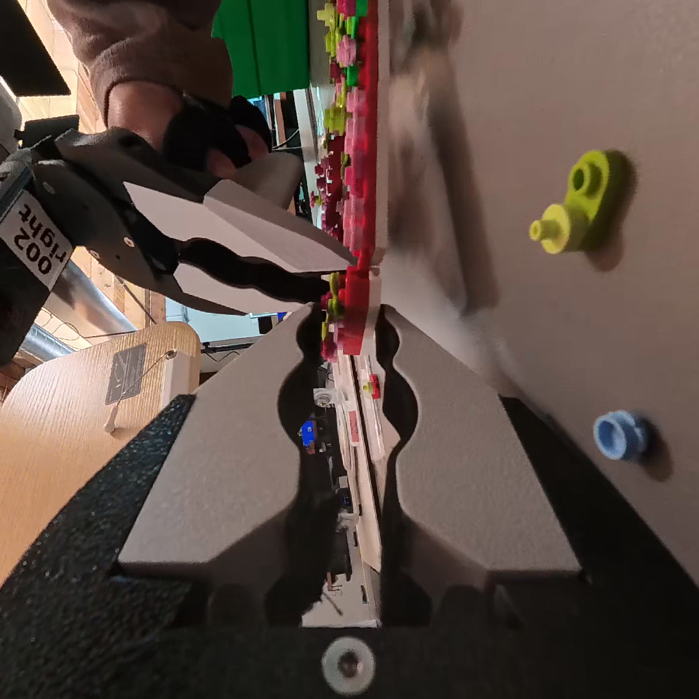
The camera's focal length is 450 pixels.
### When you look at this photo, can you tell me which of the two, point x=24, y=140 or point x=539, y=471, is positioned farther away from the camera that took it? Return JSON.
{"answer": "point x=24, y=140"}

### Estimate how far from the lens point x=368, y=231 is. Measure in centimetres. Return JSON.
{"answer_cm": 12.7}

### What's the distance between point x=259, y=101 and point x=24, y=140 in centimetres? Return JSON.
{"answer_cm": 87.7}

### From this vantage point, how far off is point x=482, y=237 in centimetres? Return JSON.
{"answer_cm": 11.7}

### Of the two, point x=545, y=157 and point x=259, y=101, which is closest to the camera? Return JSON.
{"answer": "point x=545, y=157"}

